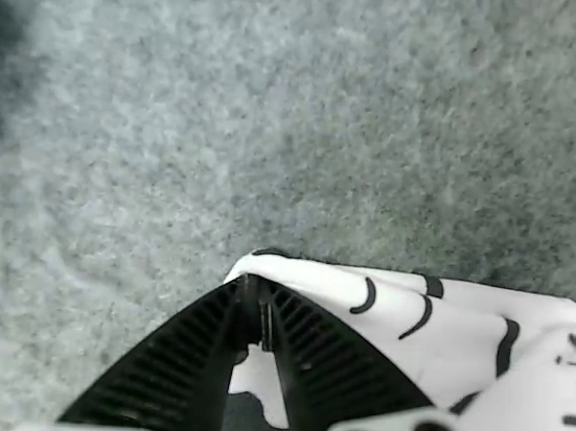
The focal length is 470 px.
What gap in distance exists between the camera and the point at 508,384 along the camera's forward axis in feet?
0.418

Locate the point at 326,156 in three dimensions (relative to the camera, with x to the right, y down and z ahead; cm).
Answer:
(0.9, -1.4, 11.5)

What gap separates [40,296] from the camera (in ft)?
0.417

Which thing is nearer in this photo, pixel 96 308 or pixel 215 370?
pixel 215 370

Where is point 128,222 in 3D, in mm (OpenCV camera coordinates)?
(-41, 2, 121)

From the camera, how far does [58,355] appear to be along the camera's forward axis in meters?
0.134

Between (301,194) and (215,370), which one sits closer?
(215,370)

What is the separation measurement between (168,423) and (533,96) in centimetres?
10.2

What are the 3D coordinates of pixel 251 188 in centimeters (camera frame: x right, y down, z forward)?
(-0.9, -0.7, 11.8)

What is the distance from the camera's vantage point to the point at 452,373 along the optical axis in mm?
127

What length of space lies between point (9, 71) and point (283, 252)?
3.03 inches

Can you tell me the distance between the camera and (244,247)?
0.124 meters

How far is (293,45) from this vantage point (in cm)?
10.5

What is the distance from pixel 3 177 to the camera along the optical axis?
0.115 metres

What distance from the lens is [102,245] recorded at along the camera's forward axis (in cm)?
12.3

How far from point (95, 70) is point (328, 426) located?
0.291ft

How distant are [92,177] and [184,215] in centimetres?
2.4

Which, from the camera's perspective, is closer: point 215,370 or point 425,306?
point 215,370

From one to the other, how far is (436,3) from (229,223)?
0.069m

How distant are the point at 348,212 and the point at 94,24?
0.073 metres

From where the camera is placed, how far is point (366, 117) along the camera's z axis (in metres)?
0.111
